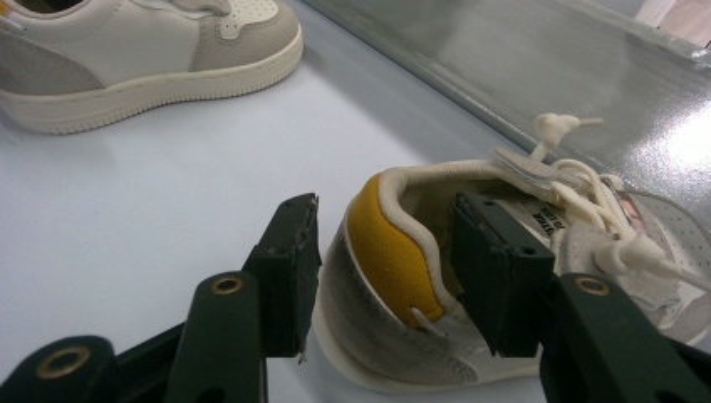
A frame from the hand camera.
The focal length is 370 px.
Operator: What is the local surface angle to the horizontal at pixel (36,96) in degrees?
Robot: 80
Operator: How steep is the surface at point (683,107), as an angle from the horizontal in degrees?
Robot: 1
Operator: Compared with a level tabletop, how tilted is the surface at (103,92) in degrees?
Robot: 88
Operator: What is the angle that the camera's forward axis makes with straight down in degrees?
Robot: 40
